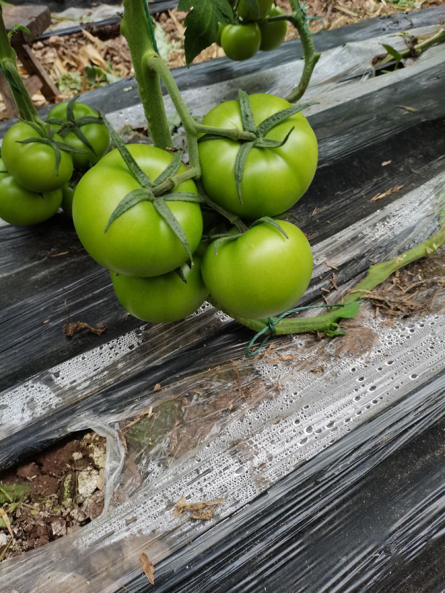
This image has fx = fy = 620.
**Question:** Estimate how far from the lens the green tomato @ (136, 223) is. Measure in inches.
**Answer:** 14 inches

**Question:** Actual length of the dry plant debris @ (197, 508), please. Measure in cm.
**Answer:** 3 centimetres

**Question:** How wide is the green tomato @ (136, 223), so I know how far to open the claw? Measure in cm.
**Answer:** 8 centimetres

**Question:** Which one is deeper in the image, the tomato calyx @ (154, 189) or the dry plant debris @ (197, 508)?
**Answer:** The dry plant debris

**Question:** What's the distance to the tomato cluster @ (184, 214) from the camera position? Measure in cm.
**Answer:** 37 centimetres

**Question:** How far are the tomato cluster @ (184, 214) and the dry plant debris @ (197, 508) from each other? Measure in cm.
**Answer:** 21 centimetres

